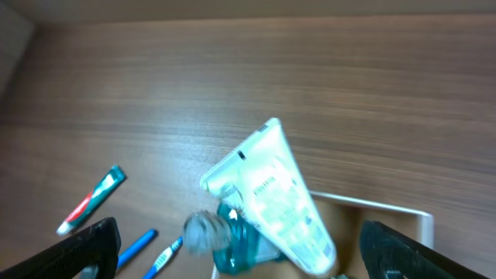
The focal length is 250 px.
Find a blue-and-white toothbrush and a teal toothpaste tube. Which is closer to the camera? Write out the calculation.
Blue-and-white toothbrush: at (166, 255), depth: about 36.9 cm
Teal toothpaste tube: at (114, 177), depth: about 43.6 cm
Compare the depths: 36.9 < 43.6
Answer: blue-and-white toothbrush
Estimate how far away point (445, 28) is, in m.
0.362
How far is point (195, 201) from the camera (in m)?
0.391
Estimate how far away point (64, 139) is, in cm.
50.8
